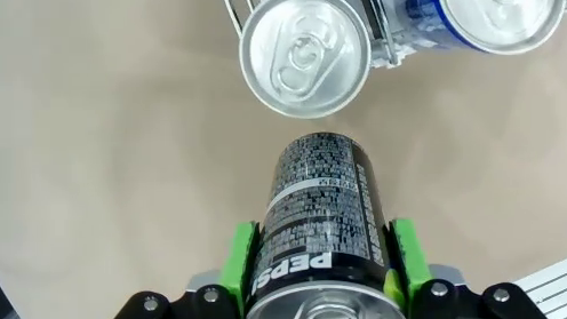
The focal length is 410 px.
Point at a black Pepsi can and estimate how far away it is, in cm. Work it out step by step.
Pixel: (316, 231)
Endpoints: (256, 256), (389, 256)
Span in the image = 389 - 256 = 133 px
Real span ≈ 4.1 cm
Depth = focal length * real span / span in the image = 410 * 4.1 / 133 = 12.6 cm
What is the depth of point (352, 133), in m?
0.297
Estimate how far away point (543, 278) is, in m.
0.466
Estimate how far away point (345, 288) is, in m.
0.099
